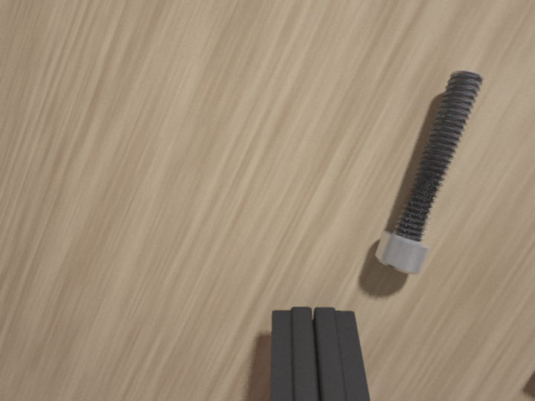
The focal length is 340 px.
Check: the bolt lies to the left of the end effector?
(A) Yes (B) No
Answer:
B
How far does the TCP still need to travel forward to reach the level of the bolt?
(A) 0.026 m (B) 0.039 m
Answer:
A
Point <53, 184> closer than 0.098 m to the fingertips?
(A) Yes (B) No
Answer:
B
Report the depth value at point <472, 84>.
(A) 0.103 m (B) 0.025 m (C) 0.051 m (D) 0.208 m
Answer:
A
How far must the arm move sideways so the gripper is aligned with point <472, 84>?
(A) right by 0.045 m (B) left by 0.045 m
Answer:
A
